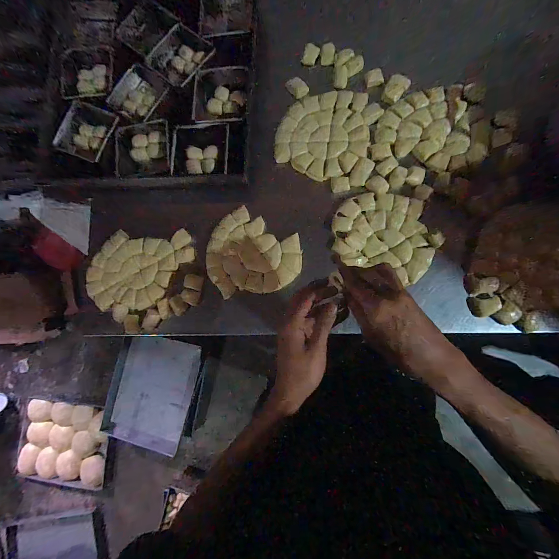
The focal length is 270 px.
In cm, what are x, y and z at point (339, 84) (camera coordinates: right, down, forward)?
(12.2, -39.8, 55.6)

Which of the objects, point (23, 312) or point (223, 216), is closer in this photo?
point (223, 216)

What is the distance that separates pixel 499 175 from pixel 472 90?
0.174 m

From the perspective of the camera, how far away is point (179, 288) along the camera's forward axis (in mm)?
548

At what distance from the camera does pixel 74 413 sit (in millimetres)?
1409

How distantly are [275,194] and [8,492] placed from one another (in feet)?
7.086

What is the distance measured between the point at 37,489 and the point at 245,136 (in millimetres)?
2105

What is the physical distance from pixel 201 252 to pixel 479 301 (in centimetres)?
53.0

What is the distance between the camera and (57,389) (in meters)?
1.520

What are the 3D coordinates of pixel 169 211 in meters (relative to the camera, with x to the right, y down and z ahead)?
(-0.227, -0.141, 0.563)

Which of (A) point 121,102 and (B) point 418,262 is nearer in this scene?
(B) point 418,262

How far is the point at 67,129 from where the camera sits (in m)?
0.585

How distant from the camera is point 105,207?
57.6 centimetres

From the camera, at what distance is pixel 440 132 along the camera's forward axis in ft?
1.700

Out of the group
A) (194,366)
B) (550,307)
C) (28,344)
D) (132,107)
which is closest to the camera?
(550,307)

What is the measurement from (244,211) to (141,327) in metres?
0.317

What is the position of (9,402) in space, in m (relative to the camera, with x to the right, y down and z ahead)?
(-1.457, 0.666, 1.474)

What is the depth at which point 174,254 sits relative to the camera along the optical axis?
0.564 m

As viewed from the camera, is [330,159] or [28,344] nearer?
[330,159]

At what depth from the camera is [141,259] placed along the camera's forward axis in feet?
1.868

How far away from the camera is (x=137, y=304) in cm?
56.0

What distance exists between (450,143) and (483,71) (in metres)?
0.137

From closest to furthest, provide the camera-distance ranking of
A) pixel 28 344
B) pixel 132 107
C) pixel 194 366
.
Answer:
pixel 132 107 < pixel 194 366 < pixel 28 344
